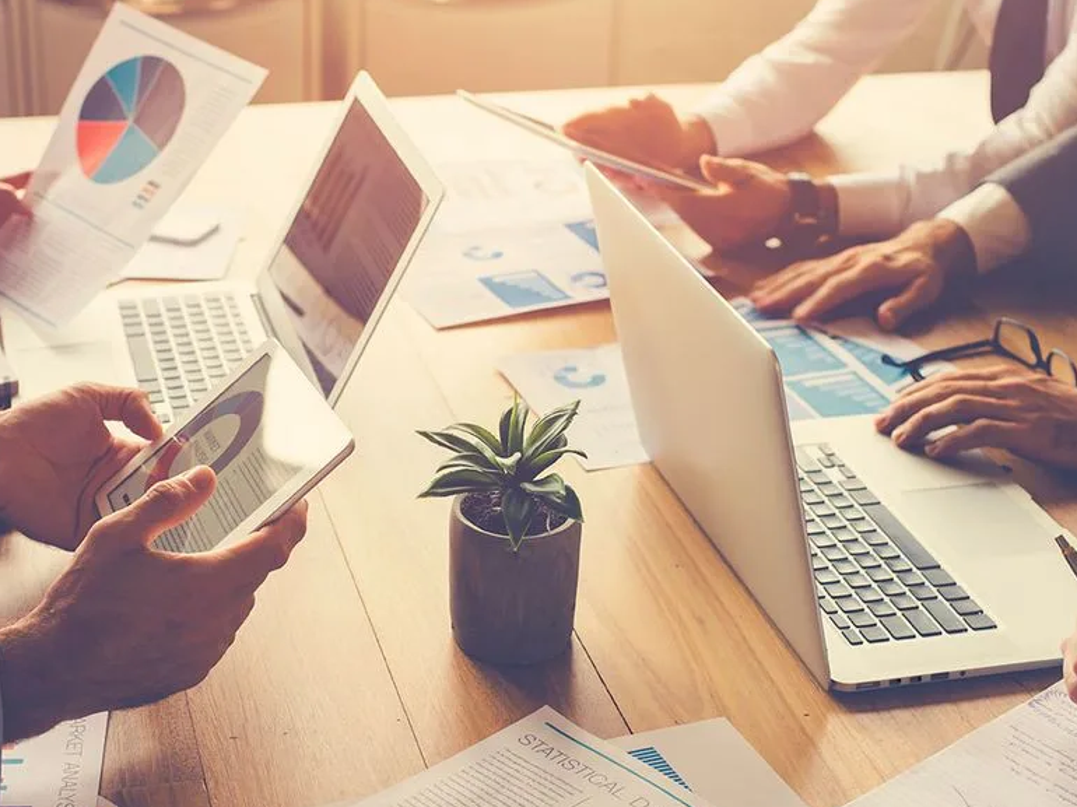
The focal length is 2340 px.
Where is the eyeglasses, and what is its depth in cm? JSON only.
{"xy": [1002, 346], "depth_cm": 168.8}
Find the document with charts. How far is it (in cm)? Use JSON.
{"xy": [112, 164], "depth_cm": 176.8}
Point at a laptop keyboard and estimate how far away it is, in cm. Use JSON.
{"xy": [874, 562], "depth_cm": 138.4}
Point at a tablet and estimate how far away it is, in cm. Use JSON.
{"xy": [242, 452], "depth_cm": 132.3}
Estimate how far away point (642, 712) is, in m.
1.282
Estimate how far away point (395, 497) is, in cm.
147.6
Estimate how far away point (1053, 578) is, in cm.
138.1
